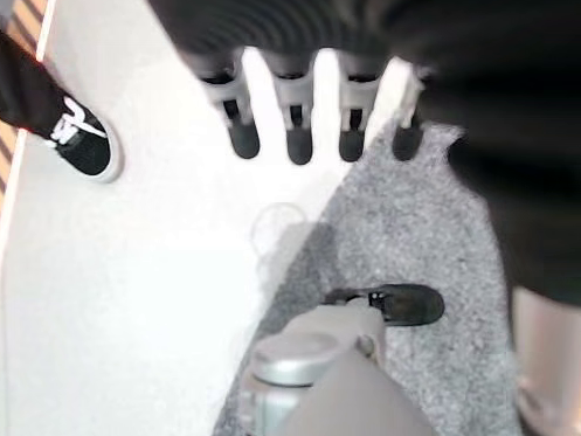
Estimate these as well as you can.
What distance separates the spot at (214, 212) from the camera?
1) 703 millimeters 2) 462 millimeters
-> 1
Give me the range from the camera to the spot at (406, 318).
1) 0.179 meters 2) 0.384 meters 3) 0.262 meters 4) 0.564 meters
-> 4
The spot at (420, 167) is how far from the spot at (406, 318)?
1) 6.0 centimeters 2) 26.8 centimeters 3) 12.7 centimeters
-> 2
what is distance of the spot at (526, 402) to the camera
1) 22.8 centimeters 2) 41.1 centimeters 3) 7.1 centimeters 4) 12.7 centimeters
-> 4
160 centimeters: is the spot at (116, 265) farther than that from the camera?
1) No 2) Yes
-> 1
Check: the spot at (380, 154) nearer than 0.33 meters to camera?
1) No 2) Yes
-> 1
